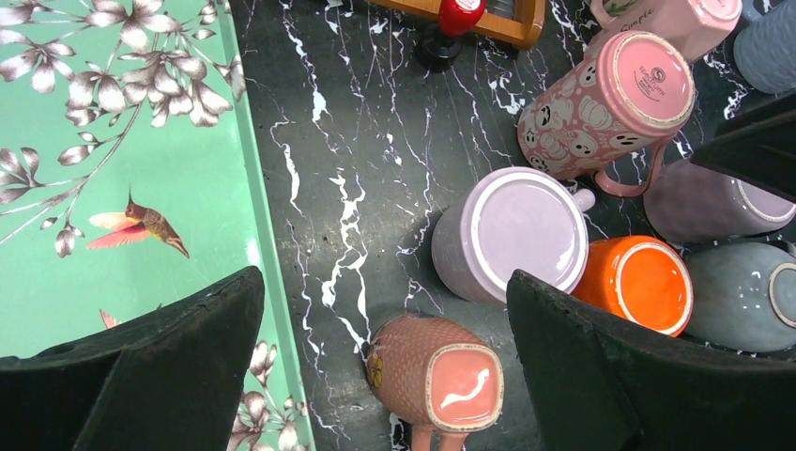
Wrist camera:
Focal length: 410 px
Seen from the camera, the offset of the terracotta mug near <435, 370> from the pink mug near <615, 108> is 13.5 cm to the left, 16.8 cm down and 5.5 cm back.
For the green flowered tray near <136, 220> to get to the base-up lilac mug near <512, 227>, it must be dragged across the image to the right.
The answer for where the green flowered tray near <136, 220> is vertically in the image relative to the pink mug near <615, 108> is down.
